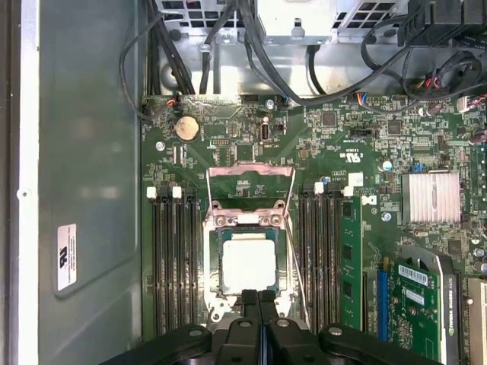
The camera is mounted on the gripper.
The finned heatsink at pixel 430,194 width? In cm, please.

4.9

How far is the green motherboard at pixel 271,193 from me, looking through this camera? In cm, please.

26.0

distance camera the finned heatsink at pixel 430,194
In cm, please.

25.5

